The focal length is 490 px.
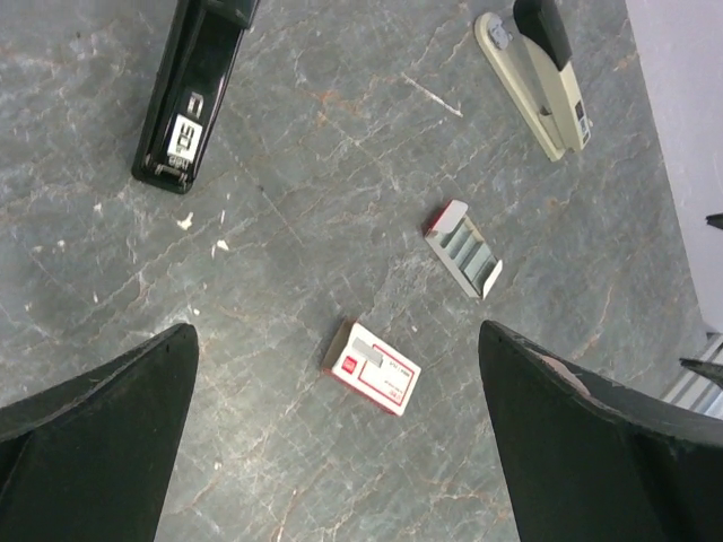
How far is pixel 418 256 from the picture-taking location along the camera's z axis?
378mm

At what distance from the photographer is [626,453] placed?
0.244 feet

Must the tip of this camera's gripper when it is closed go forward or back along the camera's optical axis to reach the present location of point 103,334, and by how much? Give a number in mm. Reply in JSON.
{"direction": "forward", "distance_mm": 100}

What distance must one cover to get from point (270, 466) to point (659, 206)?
1.851 feet

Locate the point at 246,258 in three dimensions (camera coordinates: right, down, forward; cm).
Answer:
(-7.1, -0.8, 29.8)

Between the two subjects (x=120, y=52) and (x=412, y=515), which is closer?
(x=120, y=52)

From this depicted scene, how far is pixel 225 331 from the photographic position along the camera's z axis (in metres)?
0.287

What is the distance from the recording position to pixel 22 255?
230 mm

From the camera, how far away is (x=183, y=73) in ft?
0.781

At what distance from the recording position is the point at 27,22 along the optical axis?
0.781ft

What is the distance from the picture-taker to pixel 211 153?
0.289 m

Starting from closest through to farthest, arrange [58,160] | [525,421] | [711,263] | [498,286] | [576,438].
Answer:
[576,438]
[525,421]
[58,160]
[498,286]
[711,263]

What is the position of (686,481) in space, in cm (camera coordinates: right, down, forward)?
(4.0, 2.6, 6.2)

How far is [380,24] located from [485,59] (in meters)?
0.118

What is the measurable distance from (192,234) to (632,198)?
0.510 m

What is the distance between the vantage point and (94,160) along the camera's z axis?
9.91 inches

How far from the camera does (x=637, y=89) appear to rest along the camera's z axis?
1.978 feet

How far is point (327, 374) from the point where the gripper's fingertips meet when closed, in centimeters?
18.3

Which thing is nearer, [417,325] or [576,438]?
[576,438]

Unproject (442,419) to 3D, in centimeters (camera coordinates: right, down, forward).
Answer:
(6.2, 11.5, 38.1)

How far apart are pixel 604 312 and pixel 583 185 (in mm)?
135

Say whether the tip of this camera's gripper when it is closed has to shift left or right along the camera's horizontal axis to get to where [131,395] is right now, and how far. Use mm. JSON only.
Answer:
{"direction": "left", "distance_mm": 40}

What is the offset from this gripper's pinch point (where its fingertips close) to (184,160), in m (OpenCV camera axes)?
(-0.082, -0.075, 0.096)

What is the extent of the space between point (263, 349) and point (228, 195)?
96 millimetres

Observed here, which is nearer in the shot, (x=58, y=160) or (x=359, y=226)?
(x=58, y=160)

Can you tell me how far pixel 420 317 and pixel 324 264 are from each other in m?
0.092

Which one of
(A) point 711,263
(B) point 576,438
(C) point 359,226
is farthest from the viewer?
(A) point 711,263
